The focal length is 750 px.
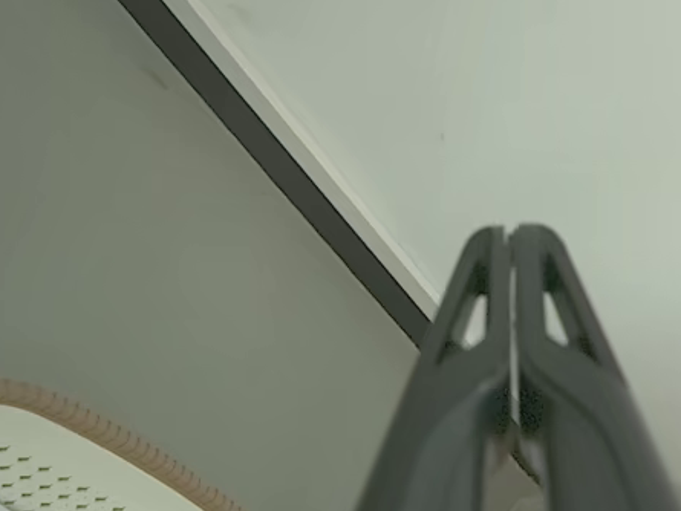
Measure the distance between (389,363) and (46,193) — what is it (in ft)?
1.36

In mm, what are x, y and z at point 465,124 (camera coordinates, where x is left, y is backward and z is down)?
(-122, -718, -128)

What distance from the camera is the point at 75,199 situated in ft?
2.12

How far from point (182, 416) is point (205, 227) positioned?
17.9 cm

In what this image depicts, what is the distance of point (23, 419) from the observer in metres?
0.41

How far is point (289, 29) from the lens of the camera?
0.71 m

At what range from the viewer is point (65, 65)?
0.68 meters

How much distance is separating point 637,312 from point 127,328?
1.713ft

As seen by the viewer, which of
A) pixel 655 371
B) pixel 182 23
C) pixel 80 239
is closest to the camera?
pixel 80 239

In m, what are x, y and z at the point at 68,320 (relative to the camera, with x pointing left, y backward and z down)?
(0.199, -0.612, 0.047)

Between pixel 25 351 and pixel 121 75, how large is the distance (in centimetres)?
27.4

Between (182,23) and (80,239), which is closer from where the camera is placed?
(80,239)

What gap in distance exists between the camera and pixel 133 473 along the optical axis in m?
0.45

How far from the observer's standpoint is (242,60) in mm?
746

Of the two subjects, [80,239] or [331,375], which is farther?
[331,375]

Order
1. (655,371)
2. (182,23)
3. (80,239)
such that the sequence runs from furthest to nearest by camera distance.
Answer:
1. (655,371)
2. (182,23)
3. (80,239)

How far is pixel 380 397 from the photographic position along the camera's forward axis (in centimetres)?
85.2

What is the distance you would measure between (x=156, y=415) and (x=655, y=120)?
0.50m

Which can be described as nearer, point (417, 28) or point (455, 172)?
point (417, 28)

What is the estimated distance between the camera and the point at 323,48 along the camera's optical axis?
71.3 cm

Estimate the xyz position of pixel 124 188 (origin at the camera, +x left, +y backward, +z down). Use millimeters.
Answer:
(182, -687, -59)

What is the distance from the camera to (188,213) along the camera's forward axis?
0.73m

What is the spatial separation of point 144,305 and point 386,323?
322 millimetres
